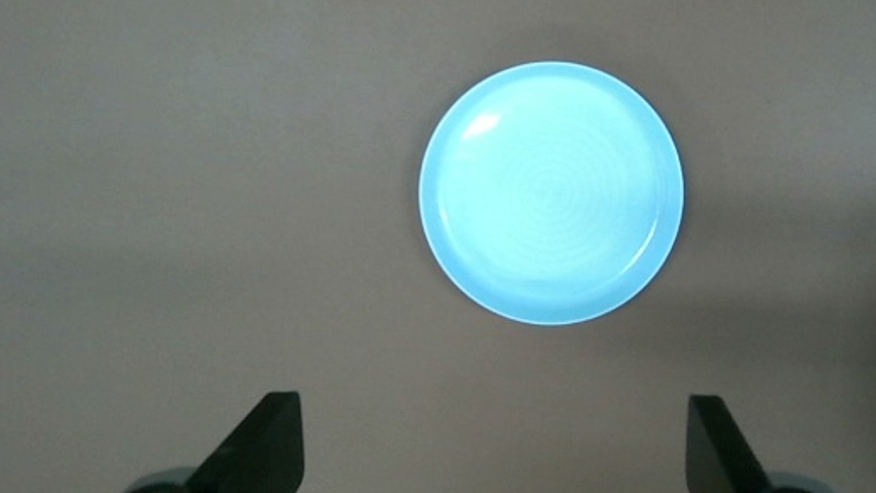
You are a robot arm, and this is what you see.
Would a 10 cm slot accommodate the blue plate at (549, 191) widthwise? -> No
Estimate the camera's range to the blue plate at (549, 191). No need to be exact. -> 47 cm
